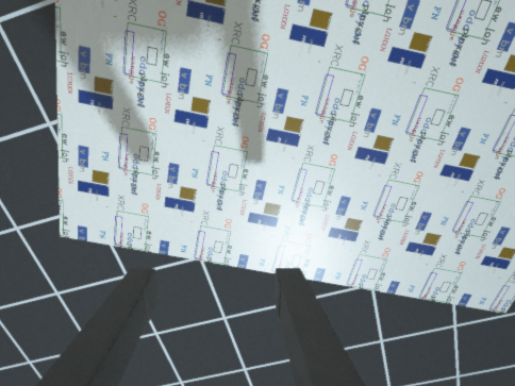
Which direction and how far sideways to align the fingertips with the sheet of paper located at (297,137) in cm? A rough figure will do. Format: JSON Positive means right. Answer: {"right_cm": 4}
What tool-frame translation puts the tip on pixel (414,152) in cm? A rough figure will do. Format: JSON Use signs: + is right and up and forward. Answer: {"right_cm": 11, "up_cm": 4, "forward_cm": 6}
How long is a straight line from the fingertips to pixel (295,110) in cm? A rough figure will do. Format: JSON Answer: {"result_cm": 10}
